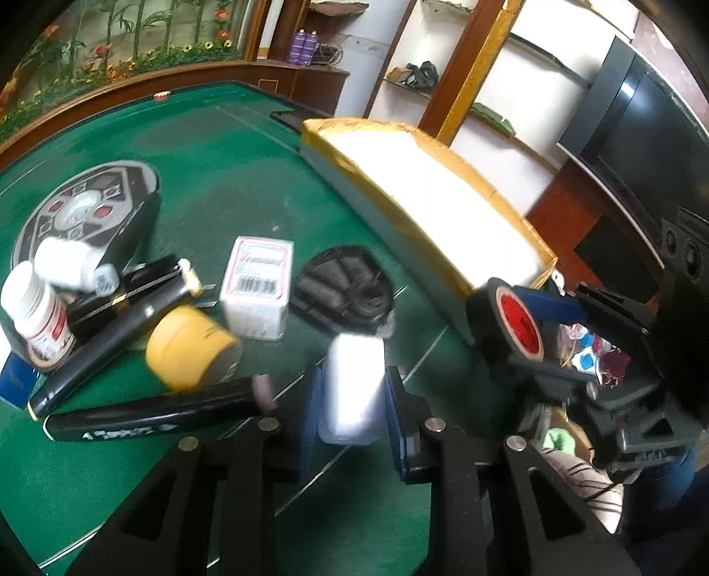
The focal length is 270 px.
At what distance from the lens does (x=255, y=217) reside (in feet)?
0.65

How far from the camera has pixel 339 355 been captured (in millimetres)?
118

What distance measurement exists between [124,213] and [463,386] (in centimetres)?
28.9

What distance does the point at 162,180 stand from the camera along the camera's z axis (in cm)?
19.3

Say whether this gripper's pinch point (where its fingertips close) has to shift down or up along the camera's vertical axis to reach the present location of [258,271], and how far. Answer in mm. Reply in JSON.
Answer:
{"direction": "up", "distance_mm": 47}

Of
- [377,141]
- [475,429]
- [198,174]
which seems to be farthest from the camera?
[377,141]

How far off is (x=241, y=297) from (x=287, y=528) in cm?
11.0

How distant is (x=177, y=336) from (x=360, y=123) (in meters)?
0.31

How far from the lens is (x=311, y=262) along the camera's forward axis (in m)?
0.16

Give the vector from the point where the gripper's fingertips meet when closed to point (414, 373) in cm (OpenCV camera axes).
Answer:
(3.8, 1.1, 2.9)

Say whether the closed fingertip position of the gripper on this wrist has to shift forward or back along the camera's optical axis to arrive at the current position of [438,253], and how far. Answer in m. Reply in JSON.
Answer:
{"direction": "forward", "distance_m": 0.040}

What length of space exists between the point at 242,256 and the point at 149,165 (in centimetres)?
20.7

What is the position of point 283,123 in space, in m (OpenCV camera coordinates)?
(-0.098, -0.249, 0.324)

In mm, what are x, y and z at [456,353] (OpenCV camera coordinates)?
(73, 39, 178)

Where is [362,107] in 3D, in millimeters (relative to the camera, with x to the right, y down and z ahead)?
(59, -1037, 1221)

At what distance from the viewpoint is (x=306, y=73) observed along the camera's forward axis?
0.98m

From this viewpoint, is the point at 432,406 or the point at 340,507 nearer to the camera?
the point at 340,507

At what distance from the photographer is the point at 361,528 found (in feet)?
0.32

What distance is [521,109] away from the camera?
75.7 centimetres

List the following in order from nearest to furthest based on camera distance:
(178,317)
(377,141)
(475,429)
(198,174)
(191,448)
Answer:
(191,448)
(178,317)
(475,429)
(198,174)
(377,141)

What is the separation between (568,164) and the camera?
0.74 m

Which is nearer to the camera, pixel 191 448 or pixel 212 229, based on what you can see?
pixel 191 448

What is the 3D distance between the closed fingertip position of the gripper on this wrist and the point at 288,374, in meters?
0.03

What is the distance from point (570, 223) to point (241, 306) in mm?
1276

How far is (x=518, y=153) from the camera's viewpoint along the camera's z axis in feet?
2.90

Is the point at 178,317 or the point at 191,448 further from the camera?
the point at 178,317

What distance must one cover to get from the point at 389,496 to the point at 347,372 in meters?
0.07
